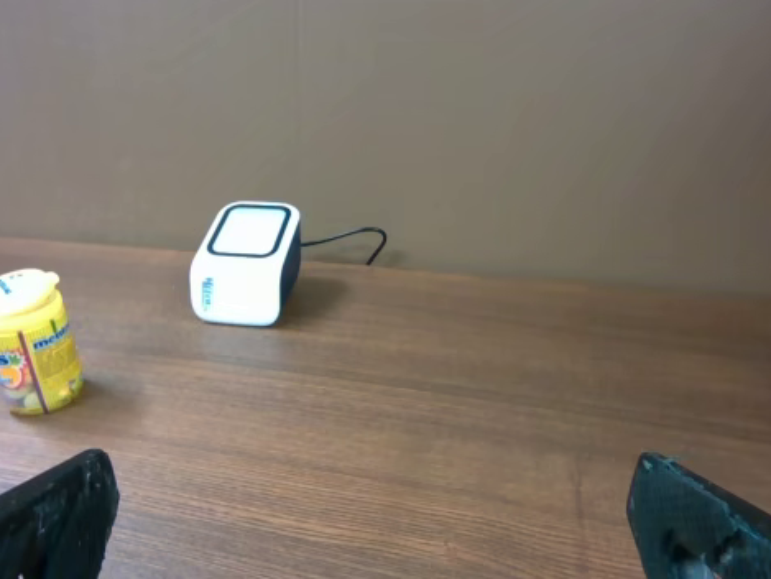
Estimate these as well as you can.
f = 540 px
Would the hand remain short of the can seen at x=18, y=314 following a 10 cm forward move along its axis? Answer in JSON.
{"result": true}
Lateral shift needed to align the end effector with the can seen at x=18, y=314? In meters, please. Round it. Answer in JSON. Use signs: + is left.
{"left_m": 0.24}
